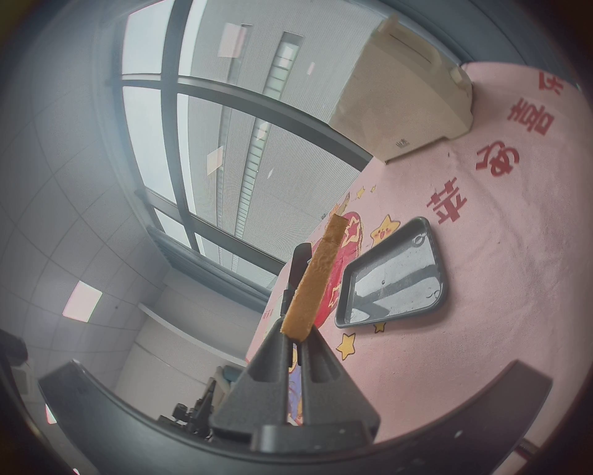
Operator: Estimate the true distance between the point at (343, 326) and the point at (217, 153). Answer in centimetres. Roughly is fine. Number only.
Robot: 124
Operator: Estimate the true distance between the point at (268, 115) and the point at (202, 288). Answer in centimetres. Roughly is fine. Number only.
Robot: 374
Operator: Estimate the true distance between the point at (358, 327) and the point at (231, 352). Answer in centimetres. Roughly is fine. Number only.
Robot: 388
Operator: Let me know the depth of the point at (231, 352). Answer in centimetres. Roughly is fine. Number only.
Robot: 287
